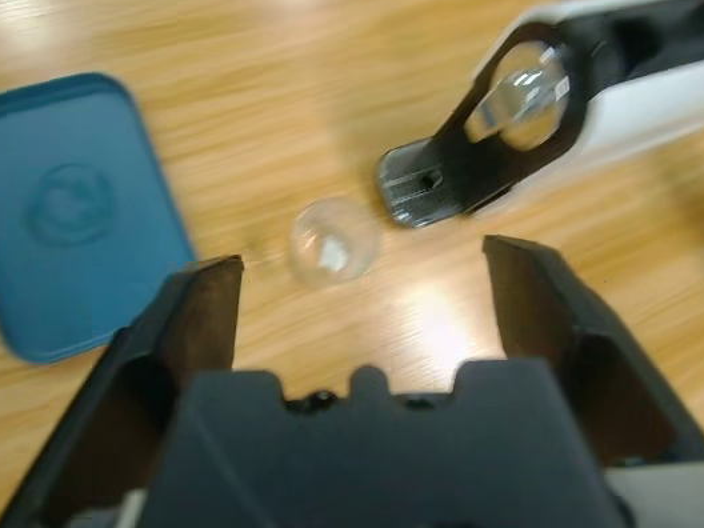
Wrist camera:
Prompt: How far is the point at (663, 366) from me, looking through this camera?
Response: 0.452m

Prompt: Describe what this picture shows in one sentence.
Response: A dark two-fingered gripper points at a wooden surface holding a blue tray, a small clear round object with something white in it, and a black and white device with a ring-shaped opening.

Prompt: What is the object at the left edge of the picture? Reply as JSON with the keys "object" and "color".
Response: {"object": "tray", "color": "blue"}

Prompt: whats closer to the camera the point at (462, 156) or the point seen at (615, 75)
Response: the point seen at (615, 75)

Prompt: Guess how far the blue tray seen at (68, 295) is from the lens.
Response: 0.349m

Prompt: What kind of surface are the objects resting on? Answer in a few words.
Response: A light wooden surface

